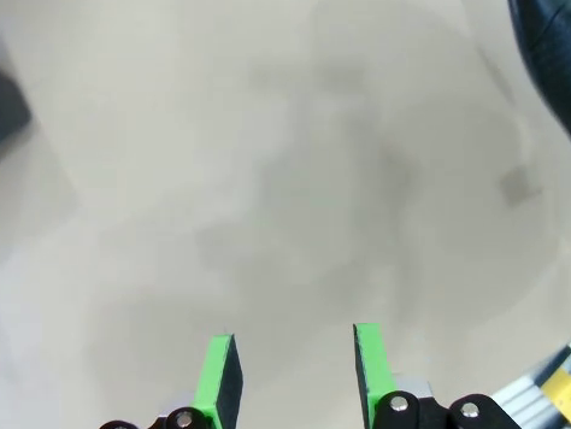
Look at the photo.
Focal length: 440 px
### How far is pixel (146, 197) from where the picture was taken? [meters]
0.311 meters

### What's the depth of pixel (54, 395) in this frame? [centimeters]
33.8 centimeters

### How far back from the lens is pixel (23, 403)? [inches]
13.3 inches

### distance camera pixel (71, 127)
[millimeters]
299 millimeters

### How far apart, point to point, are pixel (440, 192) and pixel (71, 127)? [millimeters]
283 millimeters

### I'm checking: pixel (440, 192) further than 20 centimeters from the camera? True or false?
True

